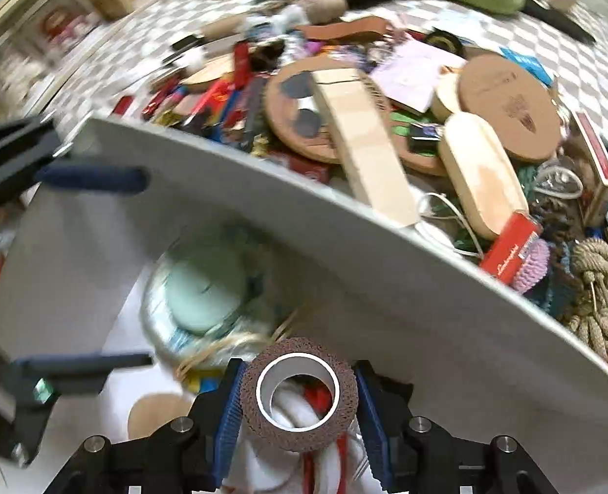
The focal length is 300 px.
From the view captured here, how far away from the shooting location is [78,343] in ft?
0.639

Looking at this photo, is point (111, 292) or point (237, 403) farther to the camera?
point (111, 292)

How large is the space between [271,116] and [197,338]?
0.524ft

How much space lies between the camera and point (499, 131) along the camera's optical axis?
0.184m

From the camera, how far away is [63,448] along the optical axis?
0.582 feet

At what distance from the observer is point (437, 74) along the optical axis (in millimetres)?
224

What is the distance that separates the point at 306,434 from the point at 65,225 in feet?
0.624

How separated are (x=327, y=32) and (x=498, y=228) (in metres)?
0.285

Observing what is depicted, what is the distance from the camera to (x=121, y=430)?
7.14 inches

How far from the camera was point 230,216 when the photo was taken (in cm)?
18.0

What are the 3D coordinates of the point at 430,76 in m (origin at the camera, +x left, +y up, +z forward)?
(-0.115, 0.162, 0.230)

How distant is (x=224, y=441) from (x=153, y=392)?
0.160 meters

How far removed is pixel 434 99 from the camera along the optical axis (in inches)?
8.24

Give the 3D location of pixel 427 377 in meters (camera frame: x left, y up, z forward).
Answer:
(-0.072, -0.073, 0.150)

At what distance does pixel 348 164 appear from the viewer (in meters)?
0.200

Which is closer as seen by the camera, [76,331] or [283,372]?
[283,372]

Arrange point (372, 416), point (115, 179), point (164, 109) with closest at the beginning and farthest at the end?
point (372, 416)
point (115, 179)
point (164, 109)

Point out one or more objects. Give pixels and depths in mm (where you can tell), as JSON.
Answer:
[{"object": "brown tape roll", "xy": [300, 402], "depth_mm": 122}, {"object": "white box", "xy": [347, 272]}]
